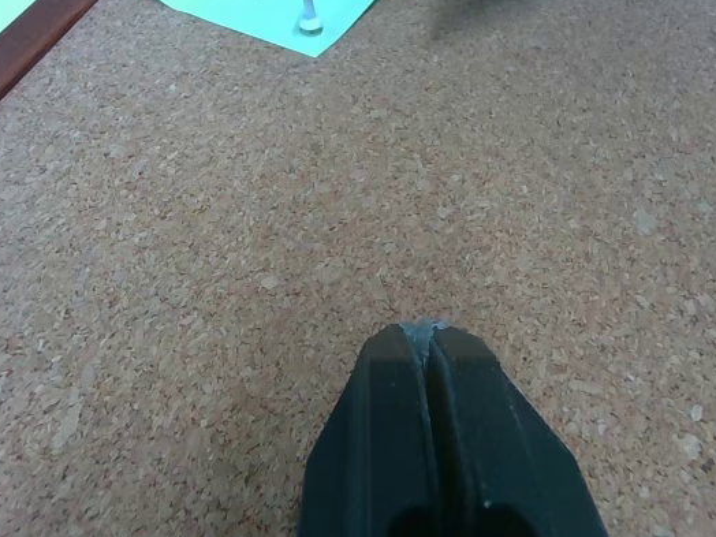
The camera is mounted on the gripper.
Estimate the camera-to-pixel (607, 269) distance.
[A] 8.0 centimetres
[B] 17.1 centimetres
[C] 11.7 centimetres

C

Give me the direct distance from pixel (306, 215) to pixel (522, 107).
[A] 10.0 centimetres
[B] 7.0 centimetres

B

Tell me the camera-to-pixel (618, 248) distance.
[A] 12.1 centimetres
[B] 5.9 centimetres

A

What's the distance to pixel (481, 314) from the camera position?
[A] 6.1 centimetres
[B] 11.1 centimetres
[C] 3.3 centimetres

B

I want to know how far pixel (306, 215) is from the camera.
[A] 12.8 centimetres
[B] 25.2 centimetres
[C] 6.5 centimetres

A

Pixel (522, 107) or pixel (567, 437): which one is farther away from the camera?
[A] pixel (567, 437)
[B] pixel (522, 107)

B

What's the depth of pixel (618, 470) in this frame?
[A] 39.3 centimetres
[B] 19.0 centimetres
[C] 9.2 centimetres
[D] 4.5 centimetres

C

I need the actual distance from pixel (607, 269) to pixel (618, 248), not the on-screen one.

0.7 centimetres.

